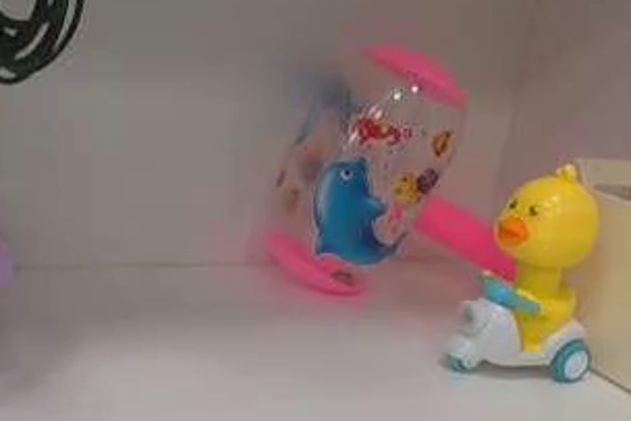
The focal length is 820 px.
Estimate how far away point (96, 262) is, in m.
0.58
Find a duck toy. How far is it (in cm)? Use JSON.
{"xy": [522, 322], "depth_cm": 46.4}
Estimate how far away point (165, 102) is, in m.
0.56
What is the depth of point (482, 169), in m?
0.69
